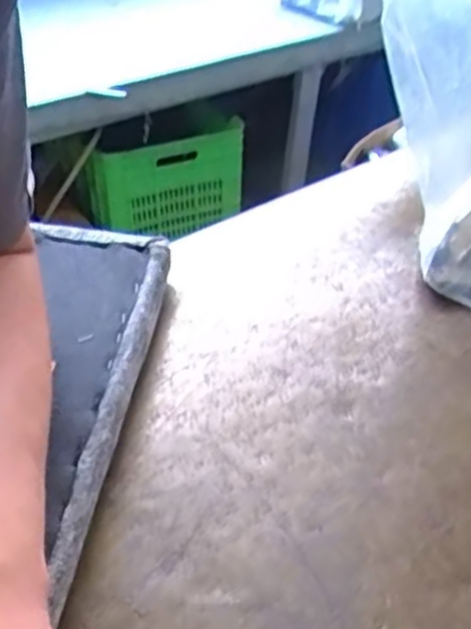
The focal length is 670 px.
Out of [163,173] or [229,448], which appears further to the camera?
[163,173]

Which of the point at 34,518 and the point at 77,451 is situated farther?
the point at 77,451

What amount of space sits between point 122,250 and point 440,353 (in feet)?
0.79

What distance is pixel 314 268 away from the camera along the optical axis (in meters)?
0.56

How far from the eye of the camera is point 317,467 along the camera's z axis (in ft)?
1.30

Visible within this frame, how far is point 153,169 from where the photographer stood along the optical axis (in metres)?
1.76

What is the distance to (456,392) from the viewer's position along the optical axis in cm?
44.6

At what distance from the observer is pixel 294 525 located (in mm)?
367

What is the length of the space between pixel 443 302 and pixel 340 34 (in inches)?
55.68

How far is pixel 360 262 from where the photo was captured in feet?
1.87

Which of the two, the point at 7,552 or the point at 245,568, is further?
the point at 245,568

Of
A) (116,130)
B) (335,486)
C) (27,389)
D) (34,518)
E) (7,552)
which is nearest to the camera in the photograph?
(7,552)

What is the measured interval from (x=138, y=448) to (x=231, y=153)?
1.51 meters

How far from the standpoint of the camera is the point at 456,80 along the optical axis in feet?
1.58

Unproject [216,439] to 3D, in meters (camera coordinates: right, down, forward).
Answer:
(-0.012, 0.079, 0.414)

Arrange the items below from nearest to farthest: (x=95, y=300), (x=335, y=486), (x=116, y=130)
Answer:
(x=335, y=486) → (x=95, y=300) → (x=116, y=130)

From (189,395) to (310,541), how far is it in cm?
13.2

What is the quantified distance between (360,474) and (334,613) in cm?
9.7

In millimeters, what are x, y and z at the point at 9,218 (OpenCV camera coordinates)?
(-117, -48, 362)

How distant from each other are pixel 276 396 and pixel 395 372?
3.49 inches

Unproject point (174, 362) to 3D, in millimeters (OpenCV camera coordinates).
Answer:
(-43, 35, 473)

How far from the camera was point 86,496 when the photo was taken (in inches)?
13.61

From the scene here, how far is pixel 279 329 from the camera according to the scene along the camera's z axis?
1.634 feet
